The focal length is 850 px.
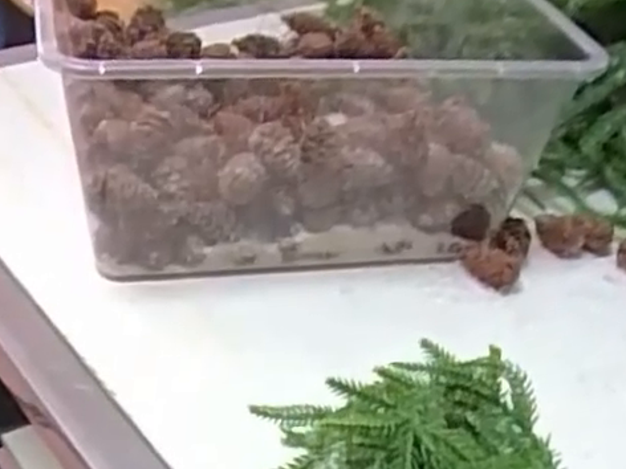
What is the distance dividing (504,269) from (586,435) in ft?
0.378

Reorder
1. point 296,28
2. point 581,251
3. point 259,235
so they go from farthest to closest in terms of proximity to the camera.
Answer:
1. point 296,28
2. point 581,251
3. point 259,235

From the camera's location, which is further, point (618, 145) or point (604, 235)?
point (618, 145)

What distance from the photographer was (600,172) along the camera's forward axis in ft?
2.061

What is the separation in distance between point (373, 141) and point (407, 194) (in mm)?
40

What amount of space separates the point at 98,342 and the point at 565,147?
0.357 metres

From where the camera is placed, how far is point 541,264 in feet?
1.793

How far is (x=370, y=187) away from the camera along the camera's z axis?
0.487 metres

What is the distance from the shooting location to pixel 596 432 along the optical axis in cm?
43.9

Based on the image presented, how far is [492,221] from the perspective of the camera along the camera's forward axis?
53.2 centimetres

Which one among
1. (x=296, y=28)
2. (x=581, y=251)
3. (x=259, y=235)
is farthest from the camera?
(x=296, y=28)

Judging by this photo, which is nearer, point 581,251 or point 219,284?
point 219,284

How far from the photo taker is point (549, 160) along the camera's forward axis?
23.26 inches

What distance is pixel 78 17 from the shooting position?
1.964ft

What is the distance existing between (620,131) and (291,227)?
0.876ft

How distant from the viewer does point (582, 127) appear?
63.2cm

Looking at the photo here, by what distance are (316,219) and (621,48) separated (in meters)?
0.273

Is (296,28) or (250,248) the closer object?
(250,248)

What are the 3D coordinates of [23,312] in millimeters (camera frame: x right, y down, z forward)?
(-157, 42, 454)

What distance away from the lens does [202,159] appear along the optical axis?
1.675 ft

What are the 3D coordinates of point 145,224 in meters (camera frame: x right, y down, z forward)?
(-0.092, -0.005, 0.464)

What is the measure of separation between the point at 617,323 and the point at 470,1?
1.042 feet

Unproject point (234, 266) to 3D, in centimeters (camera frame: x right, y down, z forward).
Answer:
(-4.7, 1.9, 50.0)
